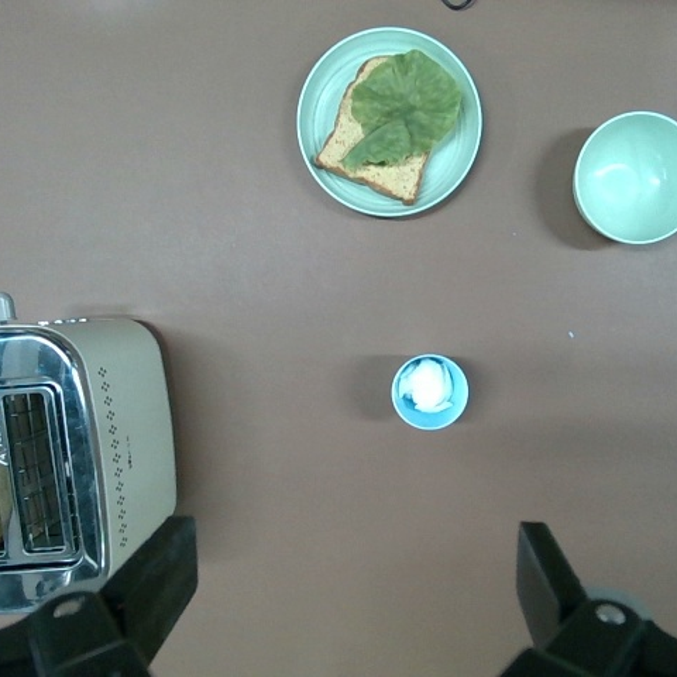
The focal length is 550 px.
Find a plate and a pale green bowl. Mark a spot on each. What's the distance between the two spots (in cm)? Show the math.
Plate: at (452, 158), depth ≈ 60.3 cm
Pale green bowl: at (639, 165), depth ≈ 59.6 cm
Gap across the image ≈ 20.6 cm
Depth gap = 60.3 - 59.6 = 0.7 cm
Straight-line distance = √(gap across the image² + depth gap²) = √(20.6² + 0.7²) = 20.6 cm
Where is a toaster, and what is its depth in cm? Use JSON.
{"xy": [69, 394], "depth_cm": 45.9}
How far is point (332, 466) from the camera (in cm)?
64.6
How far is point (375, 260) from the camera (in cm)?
62.4
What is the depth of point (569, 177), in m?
0.616
